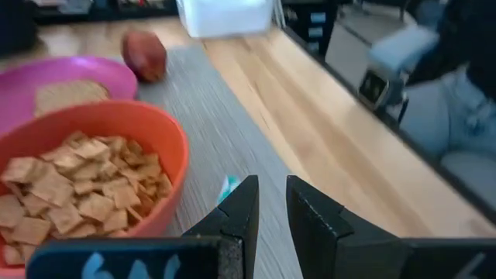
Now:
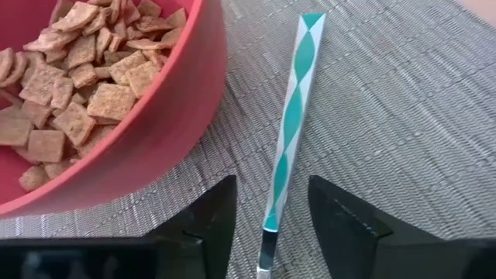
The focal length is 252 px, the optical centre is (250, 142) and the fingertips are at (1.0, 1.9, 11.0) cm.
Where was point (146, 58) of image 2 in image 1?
[130, 184]
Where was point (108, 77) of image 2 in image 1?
[100, 190]
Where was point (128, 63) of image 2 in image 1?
[117, 185]
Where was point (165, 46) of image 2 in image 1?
[143, 178]
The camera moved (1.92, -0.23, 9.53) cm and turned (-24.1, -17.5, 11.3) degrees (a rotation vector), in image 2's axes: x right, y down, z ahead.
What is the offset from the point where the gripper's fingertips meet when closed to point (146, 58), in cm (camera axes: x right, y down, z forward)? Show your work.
Same point in image 1: (130, 184)
Lens distortion: small
Corrected for the turn = (130, 184) rotated by (24.1, 17.5, -11.3) degrees = (214, 91)
Parallax in x = 214 - 146 = 68 px
Pixels from centre = 214 - 250 = -36 px
Depth = (focal length * move right - pixels from centre * move ahead) / parallax = (252 * 1.92 - (-36) * 9.53) / 68 = (483.84 - (-343.08)) / 68 = 826.92 / 68 = 12.2 cm
Right of the camera = (x - centre x) * depth / focal length = (146 - 250) * 12.2 / 252 = -5.0 cm
Down from the camera = (y - centre y) * depth / focal length = (58 - 142) * 12.2 / 252 = -4.1 cm
Offset = (right, down, depth) - fingertips = (-5.0, -4.1, 12.2) - (1.0, 1.9, 11.0) = (-6.0, -6.0, 1.2) cm
Between the fingers? no
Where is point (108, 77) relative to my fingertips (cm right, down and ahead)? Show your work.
Same point in image 1: (100, 190)
Lens distortion: small
Corrected for the turn = (100, 190) rotated by (24.1, 17.5, -11.3) degrees = (192, 101)
Parallax in x = 192 - 108 = 84 px
Pixels from centre = 192 - 250 = -58 px
Depth = (focal length * move right - pixels from centre * move ahead) / parallax = (252 * 1.92 - (-58) * 9.53) / 84 = (483.84 - (-552.74)) / 84 = 1036.58 / 84 = 12.3 cm
Right of the camera = (x - centre x) * depth / focal length = (108 - 250) * 12.3 / 252 = -6.9 cm
Down from the camera = (y - centre y) * depth / focal length = (77 - 142) * 12.3 / 252 = -3.2 cm
Offset = (right, down, depth) - fingertips = (-6.9, -3.2, 12.3) - (1.0, 1.9, 11.0) = (-7.9, -5.1, 1.3) cm
Between the fingers? no
